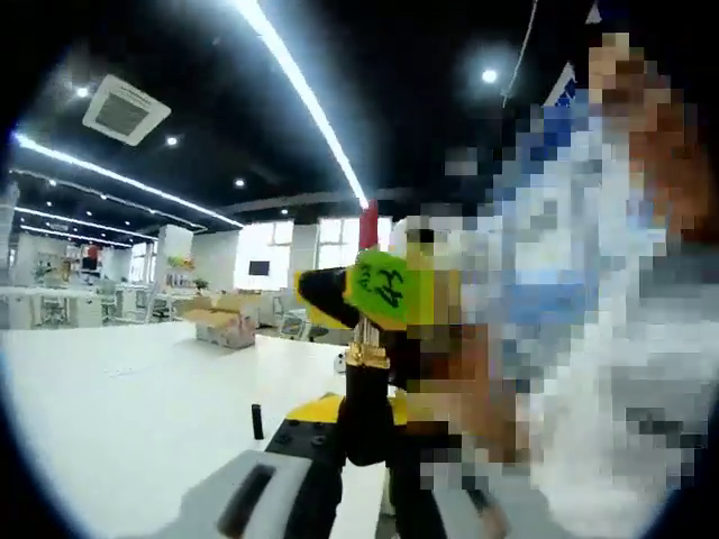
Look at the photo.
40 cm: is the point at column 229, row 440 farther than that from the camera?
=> Nope
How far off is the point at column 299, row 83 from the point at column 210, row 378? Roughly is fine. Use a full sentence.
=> The point at column 299, row 83 lies at a distance from the point at column 210, row 378 of about 206 cm.
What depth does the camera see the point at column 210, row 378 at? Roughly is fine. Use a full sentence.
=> The picture puts the point at column 210, row 378 at a depth of 43 cm.
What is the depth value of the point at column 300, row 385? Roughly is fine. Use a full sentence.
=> The estimated depth of the point at column 300, row 385 from the camera is 49 cm.
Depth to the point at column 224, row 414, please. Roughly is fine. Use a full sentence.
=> Looking through the camera, the point at column 224, row 414 is about 30 cm away.
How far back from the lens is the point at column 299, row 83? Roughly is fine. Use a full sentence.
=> The point at column 299, row 83 lies at roughly 135 cm from the camera.
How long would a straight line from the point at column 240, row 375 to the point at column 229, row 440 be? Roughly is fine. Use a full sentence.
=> The distance from the point at column 240, row 375 to the point at column 229, row 440 is 28 cm.
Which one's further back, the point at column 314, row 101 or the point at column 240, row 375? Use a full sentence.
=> Ranking the point at column 314, row 101 and the point at column 240, row 375 by depth, the farther comes out as the point at column 314, row 101.
